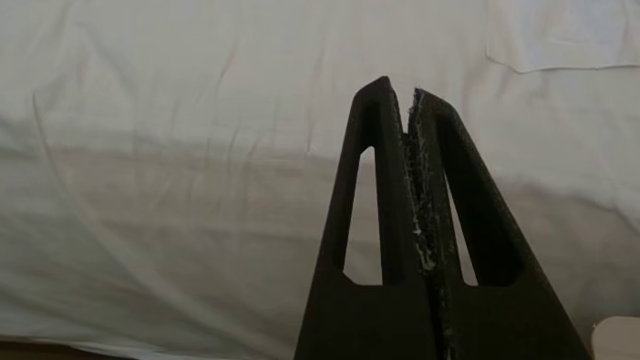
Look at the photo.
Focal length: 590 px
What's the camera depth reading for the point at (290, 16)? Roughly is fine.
Approx. 39 cm.

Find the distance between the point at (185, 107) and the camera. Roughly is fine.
Approx. 37 cm.

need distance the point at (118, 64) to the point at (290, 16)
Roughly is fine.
Approx. 11 cm.

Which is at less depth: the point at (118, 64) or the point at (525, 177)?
The point at (525, 177).

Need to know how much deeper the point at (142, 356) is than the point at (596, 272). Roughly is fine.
Approx. 16 cm.

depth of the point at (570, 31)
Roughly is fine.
Approx. 36 cm.

